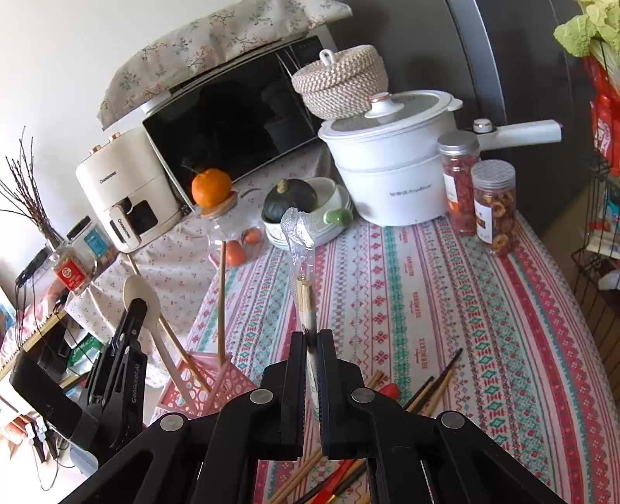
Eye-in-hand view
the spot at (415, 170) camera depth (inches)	15.0
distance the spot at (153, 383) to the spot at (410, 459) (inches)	39.6
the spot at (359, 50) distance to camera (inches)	15.4
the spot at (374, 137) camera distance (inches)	14.1
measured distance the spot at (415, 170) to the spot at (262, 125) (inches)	15.6
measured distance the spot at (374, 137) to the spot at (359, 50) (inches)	7.7
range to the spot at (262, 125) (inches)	24.0
